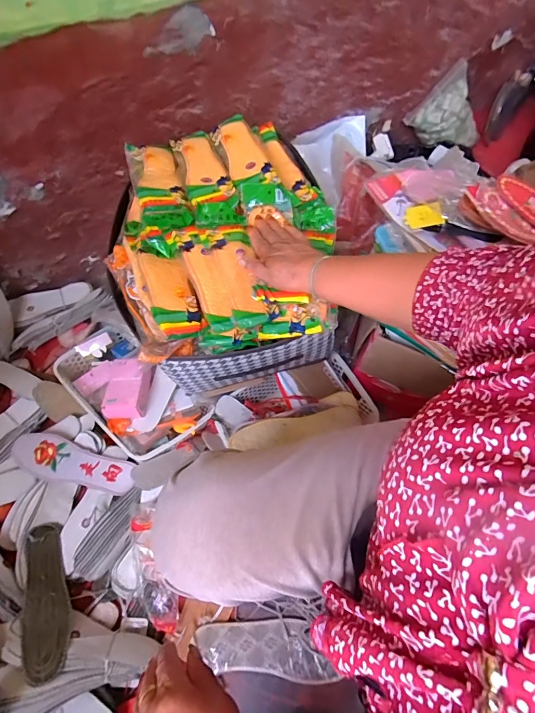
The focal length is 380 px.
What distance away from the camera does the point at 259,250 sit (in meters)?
0.556

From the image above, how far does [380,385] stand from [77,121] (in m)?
0.774

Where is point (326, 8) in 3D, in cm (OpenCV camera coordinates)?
(12.9, -75.6, 81.6)

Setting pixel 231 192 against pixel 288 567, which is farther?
pixel 231 192

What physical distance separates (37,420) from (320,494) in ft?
2.224

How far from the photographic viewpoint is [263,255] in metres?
0.548

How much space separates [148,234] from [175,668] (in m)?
0.518

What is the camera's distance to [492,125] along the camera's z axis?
4.314 feet

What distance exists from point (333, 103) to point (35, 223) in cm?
80.0

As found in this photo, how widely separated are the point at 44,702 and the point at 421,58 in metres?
1.608

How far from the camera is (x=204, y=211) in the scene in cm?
57.7

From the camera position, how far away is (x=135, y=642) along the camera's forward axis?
60.6 centimetres

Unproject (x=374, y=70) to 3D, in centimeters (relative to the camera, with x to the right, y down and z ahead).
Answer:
(28.4, -75.6, 99.6)

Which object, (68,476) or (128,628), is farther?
(68,476)

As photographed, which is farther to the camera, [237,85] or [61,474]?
[237,85]

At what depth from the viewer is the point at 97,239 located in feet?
3.028

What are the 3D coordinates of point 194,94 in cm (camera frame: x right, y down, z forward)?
(-15.3, -54.7, 78.4)

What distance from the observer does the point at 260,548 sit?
11.51 inches

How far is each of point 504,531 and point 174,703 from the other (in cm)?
26.3

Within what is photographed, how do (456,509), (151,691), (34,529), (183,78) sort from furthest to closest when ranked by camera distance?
(183,78)
(34,529)
(151,691)
(456,509)

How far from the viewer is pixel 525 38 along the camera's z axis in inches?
48.11

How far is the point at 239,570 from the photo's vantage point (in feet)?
0.948

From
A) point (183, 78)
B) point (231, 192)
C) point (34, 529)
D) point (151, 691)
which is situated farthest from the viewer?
point (183, 78)
